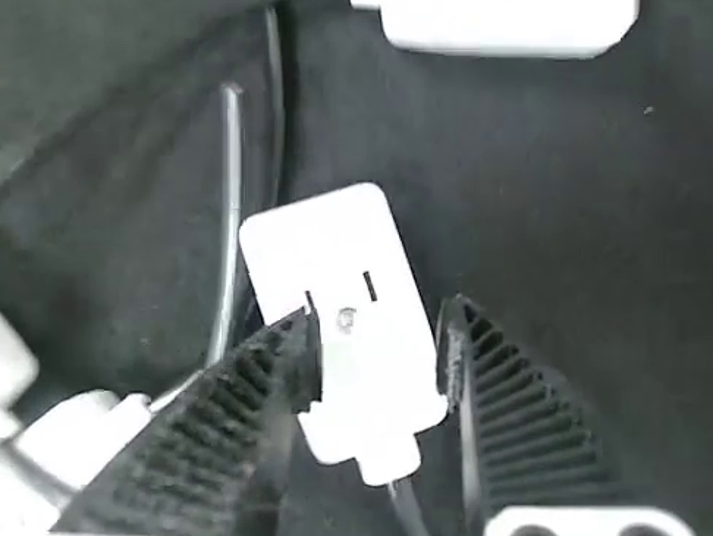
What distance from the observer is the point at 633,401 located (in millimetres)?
149

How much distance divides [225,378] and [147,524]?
29mm

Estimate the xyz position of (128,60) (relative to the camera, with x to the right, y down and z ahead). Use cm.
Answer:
(-5.0, -4.5, 14.7)

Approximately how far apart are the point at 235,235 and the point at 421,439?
2.46 inches

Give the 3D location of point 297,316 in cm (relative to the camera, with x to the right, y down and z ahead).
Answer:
(-1.1, 0.9, 12.8)

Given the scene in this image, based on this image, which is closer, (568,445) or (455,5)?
(568,445)

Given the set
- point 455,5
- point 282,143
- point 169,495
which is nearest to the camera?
point 169,495

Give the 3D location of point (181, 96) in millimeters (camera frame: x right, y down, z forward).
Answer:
(-39, -38, 147)

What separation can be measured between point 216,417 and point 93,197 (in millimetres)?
74

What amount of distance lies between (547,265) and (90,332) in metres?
0.104

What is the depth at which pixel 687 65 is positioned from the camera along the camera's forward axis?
0.139m

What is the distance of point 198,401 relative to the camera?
0.339 ft

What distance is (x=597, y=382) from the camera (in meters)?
0.149

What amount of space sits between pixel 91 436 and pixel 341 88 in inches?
3.54

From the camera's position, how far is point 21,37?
14.8 centimetres

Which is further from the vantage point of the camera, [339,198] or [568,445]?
[339,198]

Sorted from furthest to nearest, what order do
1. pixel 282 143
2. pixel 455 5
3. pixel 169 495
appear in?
pixel 282 143
pixel 455 5
pixel 169 495

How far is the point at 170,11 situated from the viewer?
0.145m

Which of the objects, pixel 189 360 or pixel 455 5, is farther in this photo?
pixel 189 360

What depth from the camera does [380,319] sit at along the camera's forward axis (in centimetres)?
13.1

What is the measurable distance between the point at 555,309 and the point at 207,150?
0.085m

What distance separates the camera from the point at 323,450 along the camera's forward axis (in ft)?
0.436

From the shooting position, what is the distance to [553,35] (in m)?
0.124
